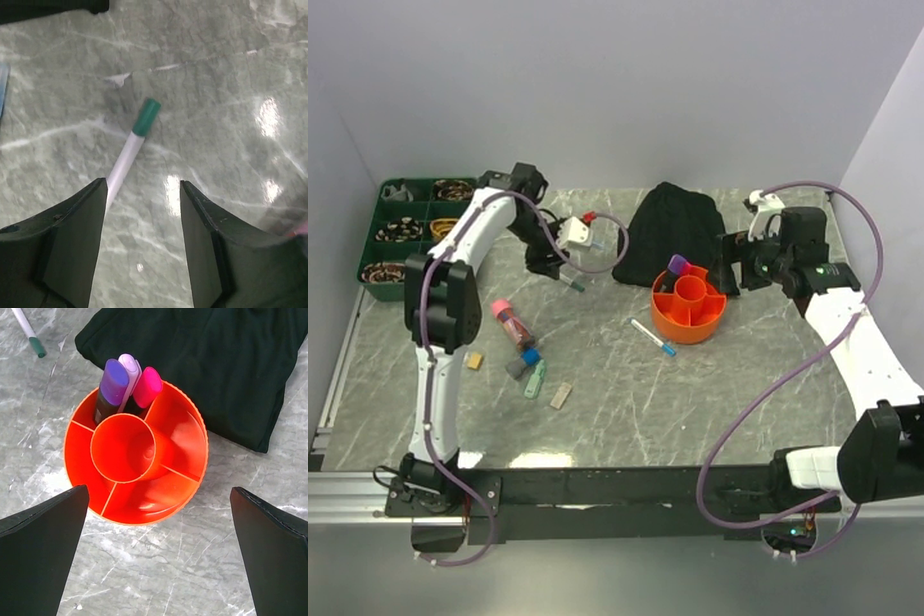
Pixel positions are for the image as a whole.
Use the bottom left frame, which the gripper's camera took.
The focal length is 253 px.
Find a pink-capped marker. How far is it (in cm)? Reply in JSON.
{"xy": [147, 385], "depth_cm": 23.0}
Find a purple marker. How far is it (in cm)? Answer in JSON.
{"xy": [110, 388], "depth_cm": 20.8}
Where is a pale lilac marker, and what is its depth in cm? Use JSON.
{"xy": [128, 369], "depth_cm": 21.3}
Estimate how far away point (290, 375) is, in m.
0.311
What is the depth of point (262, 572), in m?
0.100
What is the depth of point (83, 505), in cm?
14.4
